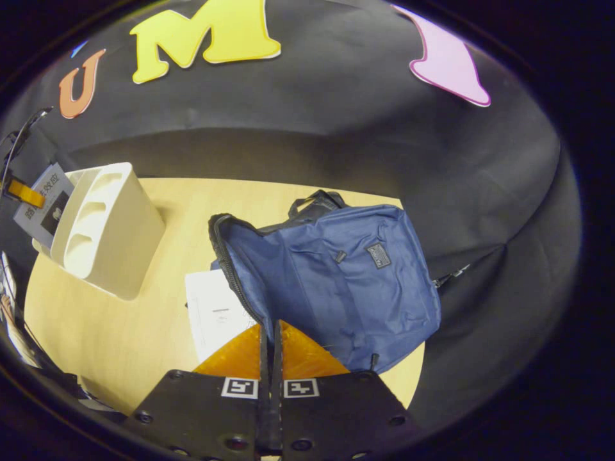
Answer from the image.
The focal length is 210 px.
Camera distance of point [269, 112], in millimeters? around 358mm
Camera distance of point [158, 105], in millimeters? around 319mm
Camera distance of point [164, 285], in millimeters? around 337mm
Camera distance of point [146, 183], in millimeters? around 522mm
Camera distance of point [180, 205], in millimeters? around 475mm
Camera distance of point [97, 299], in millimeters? around 269mm
